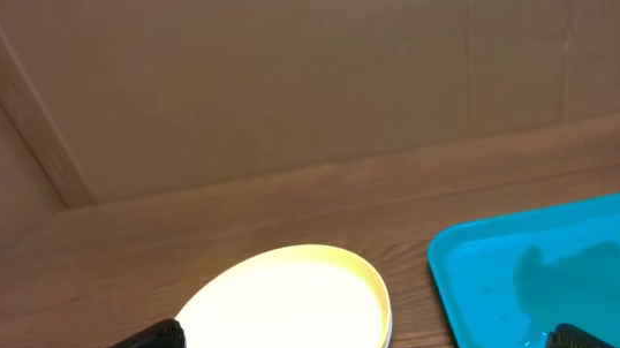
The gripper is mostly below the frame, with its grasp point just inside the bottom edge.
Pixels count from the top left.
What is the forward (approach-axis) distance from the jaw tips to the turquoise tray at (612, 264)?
About 19.6 cm

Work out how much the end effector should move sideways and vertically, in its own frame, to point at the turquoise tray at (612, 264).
Right: 21.1 cm; down: 11.2 cm

